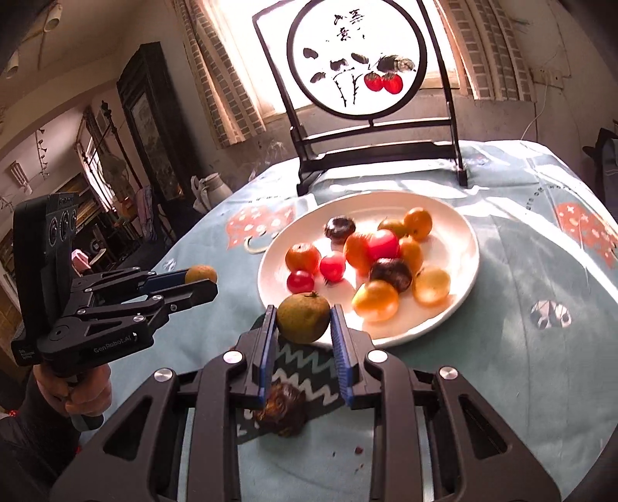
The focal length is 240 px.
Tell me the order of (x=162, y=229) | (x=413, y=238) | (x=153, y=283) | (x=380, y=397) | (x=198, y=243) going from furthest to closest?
(x=162, y=229)
(x=198, y=243)
(x=413, y=238)
(x=153, y=283)
(x=380, y=397)

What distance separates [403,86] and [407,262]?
1.122ft

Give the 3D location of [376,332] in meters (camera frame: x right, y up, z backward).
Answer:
(0.063, -0.071, -0.197)

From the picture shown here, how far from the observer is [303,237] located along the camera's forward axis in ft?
1.14

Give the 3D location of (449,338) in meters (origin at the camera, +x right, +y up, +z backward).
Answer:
(0.124, -0.075, -0.168)

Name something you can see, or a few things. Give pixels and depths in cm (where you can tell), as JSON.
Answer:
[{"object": "similar greenish-brown fruit", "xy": [303, 323], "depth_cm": 10.7}, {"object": "round brown-green fruit", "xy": [201, 272]}, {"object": "dark wrinkled fruit", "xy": [280, 411], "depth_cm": 15.2}, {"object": "white plate", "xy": [466, 236], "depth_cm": 22.1}]

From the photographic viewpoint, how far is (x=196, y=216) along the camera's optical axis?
5.203ft

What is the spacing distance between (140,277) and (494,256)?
35.6cm

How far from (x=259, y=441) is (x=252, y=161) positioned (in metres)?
1.41

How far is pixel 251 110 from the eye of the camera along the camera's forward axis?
1060 millimetres

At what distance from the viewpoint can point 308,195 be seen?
471 millimetres

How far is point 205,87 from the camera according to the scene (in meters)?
0.92

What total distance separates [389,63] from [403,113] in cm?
67.1

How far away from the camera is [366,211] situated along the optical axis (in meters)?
0.35

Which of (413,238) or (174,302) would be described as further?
(413,238)

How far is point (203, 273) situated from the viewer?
0.614ft

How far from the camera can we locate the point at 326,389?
7.06 inches

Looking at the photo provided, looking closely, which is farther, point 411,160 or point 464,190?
point 411,160
